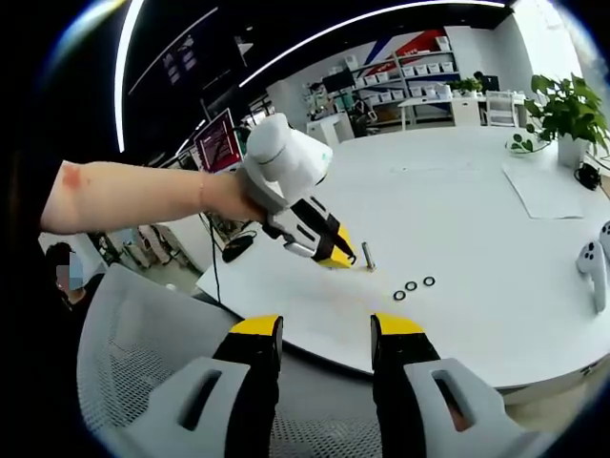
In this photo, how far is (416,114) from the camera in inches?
154.61

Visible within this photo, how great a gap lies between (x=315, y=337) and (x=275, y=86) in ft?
19.406

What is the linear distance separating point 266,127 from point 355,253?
0.992 feet

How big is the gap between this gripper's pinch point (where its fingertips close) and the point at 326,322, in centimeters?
18.5

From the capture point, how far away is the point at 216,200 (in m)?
0.202

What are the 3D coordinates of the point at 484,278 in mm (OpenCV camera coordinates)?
(257, 76, 221)

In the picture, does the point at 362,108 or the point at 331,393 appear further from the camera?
the point at 362,108

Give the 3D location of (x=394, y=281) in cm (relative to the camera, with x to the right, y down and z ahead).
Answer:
(12.5, 8.6, 29.9)

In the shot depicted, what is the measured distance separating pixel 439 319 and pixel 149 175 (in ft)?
1.335

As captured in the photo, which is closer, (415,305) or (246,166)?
(246,166)

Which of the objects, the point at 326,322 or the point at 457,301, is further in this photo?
the point at 326,322

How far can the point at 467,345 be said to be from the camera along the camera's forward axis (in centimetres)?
16.4

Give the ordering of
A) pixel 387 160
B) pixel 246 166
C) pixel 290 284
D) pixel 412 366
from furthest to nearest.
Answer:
pixel 387 160
pixel 290 284
pixel 246 166
pixel 412 366

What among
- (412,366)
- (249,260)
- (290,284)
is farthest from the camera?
(249,260)

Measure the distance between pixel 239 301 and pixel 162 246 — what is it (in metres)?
3.364

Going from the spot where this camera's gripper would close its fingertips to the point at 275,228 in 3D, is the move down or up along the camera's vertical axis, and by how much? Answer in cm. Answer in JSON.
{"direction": "up", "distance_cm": 5.5}

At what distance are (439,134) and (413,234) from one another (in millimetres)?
772

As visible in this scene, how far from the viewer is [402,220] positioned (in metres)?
0.409

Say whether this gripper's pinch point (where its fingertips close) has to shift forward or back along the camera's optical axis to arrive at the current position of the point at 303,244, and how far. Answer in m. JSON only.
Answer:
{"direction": "forward", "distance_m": 0.090}

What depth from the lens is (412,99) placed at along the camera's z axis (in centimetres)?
271.1

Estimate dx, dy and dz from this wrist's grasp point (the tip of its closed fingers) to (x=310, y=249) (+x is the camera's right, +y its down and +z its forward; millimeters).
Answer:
(-18, -32, 97)

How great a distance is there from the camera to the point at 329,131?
11.000ft

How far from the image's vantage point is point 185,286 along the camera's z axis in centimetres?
200.4

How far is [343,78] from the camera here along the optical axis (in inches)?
121.15

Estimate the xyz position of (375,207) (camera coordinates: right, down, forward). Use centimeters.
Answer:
(14.8, -5.3, 49.2)

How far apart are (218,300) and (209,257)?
1.855m

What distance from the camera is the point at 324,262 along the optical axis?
9.83 inches
